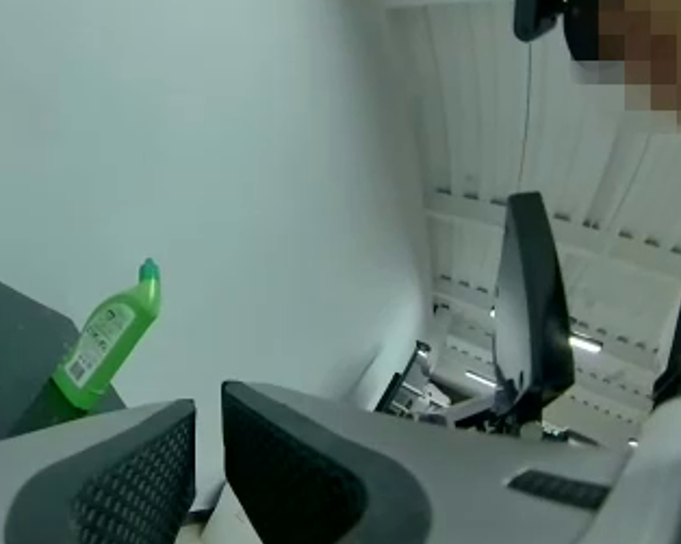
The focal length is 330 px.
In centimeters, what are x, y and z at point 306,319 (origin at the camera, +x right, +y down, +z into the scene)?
(-15.9, 23.7, 165.3)

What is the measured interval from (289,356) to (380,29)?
1.696m

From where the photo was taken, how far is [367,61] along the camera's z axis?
143.1 cm

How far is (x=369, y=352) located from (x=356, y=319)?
0.636 m

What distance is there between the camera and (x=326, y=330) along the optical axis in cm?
189.9

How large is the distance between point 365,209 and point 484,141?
1.082m

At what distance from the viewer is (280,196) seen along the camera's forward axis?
1.164m

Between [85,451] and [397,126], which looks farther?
[397,126]

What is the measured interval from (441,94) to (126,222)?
2036 millimetres

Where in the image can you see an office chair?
(534, 308)

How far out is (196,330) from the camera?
3.329ft

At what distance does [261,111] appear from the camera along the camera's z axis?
94.7 cm

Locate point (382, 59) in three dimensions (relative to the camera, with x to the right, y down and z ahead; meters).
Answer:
(0.283, -1.059, 1.551)

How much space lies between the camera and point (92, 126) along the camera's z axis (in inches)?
20.35

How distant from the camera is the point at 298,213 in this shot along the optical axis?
4.242 ft

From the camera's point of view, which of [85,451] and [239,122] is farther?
[239,122]

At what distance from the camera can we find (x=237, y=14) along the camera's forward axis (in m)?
0.743

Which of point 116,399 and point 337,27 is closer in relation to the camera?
point 116,399
